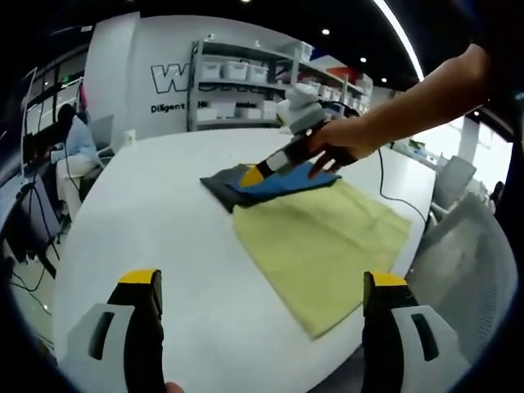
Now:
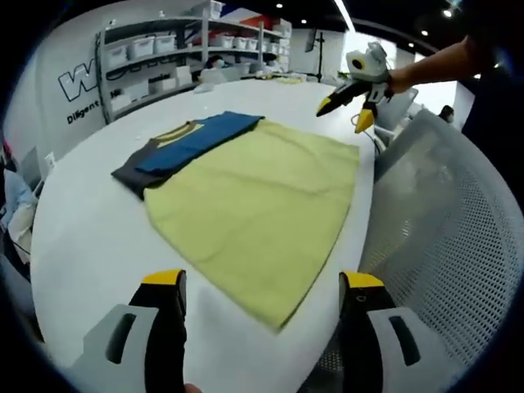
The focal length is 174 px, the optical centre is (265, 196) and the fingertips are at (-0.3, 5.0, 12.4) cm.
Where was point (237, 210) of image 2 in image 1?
[309, 247]
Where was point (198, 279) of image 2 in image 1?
[265, 285]
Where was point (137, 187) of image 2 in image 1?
[227, 201]
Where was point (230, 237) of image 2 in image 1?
[299, 264]
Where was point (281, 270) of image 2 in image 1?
[329, 298]
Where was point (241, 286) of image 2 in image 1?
[296, 299]
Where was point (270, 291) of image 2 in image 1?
[316, 309]
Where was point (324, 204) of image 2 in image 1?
[372, 261]
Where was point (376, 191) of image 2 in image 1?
[414, 264]
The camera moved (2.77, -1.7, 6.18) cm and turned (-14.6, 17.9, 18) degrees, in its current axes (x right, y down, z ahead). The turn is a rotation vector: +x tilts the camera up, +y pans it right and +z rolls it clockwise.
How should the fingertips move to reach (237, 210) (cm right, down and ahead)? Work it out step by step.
Same point in image 1: (309, 247)
Lens distortion: too large to triangulate
Depth by eye ~ 20.1 cm
Right of the camera = (x - centre x) * depth / focal length = (237 - 265) * 20.1 / 174 = -3.2 cm
Down from the camera = (y - centre y) * depth / focal length = (210 - 196) * 20.1 / 174 = 1.6 cm
Offset = (right, down, depth) - fingertips = (-3.2, 1.6, 20.1) - (-0.3, 5.0, 12.4) = (-2.9, -3.4, 7.7) cm
Between the fingers? no
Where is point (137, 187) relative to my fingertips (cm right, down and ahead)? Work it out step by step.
Same point in image 1: (227, 201)
Lens distortion: too large to triangulate
Depth by eye ~ 21.4 cm
Right of the camera ~ -19.4 cm
Down from the camera ~ -1.4 cm
Offset = (right, down, depth) - fingertips = (-19.4, -1.4, 21.4) - (-0.3, 5.0, 12.4) = (-19.1, -6.4, 9.0) cm
Between the fingers? no
